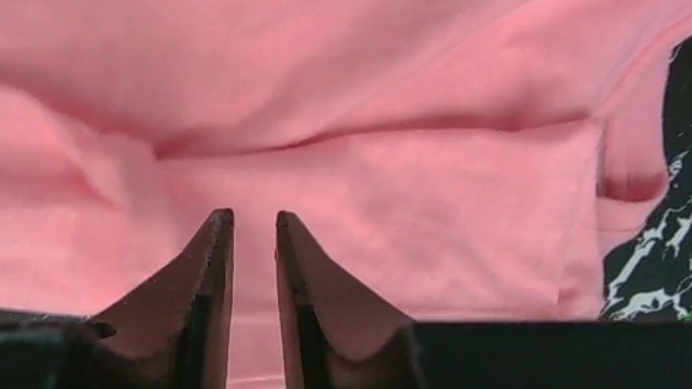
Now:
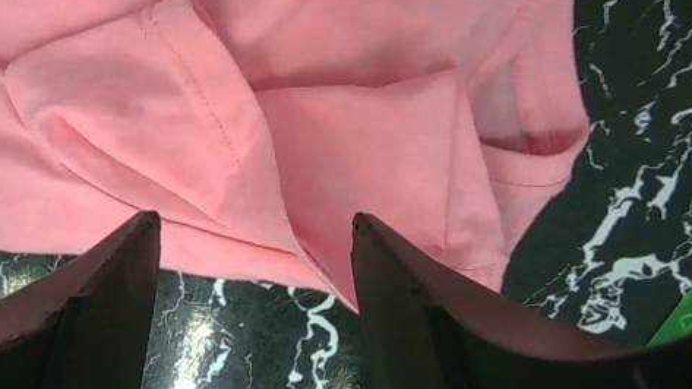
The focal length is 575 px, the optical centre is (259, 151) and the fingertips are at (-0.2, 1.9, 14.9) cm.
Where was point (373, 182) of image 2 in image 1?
[498, 228]
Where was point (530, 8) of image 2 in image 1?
[641, 62]
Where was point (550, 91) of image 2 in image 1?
[637, 140]
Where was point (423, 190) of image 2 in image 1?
[544, 237]
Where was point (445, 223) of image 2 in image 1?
[560, 269]
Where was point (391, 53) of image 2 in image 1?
[518, 99]
